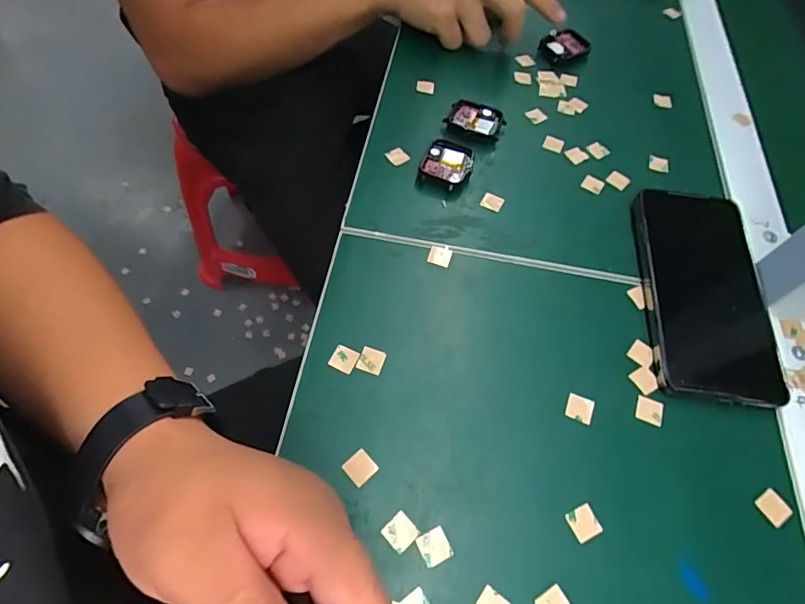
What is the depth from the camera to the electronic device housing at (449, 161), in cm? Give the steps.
Opposite edges: (424, 154), (471, 173)
Physical size parallel to the image plane ~ 4.0 cm
Apparent size = sqrt((471 - 424)**2 + (173 - 154)**2) = 51 px
Focal length ~ 480 px
Distance = focal length * physical size / apparent size = 480 * 4.0 / 51 = 37.6 cm
